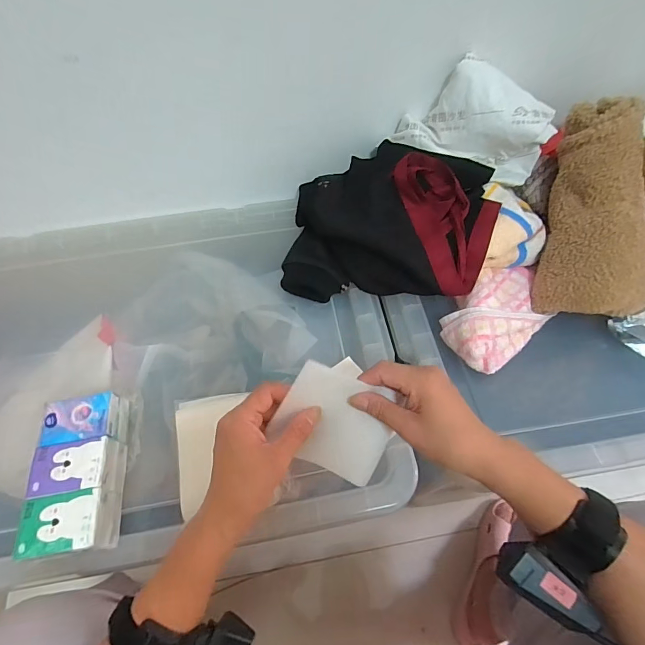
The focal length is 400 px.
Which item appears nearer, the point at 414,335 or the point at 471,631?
the point at 414,335

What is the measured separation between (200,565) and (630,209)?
574 mm

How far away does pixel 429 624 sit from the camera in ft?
2.226

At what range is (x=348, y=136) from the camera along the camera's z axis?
0.621 meters

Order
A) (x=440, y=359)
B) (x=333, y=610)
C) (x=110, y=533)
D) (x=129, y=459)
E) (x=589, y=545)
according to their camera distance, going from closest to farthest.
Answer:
(x=589, y=545), (x=110, y=533), (x=129, y=459), (x=440, y=359), (x=333, y=610)

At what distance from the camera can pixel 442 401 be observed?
322 millimetres

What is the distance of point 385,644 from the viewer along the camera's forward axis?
68.5 centimetres

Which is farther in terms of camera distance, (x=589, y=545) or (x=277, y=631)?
(x=277, y=631)

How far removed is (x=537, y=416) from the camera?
0.706 meters

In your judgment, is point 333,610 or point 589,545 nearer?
point 589,545

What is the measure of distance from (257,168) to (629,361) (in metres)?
0.616

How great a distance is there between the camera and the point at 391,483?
17.23 inches

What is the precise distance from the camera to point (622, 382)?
1.903 feet

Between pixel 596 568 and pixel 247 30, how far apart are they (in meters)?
0.707

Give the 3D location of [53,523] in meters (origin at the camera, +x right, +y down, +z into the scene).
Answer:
(-0.255, 0.191, 0.375)

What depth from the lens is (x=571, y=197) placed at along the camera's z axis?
1.645 feet

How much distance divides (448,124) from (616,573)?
0.511 metres

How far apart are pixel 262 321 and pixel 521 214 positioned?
0.366 meters

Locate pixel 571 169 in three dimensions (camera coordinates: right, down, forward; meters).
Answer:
(0.317, -0.195, 0.503)

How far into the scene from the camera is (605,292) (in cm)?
45.5

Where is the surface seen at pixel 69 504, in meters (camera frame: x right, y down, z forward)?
(-0.246, 0.176, 0.384)

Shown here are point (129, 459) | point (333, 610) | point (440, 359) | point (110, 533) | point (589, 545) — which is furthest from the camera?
point (333, 610)

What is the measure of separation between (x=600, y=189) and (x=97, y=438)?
63.8cm
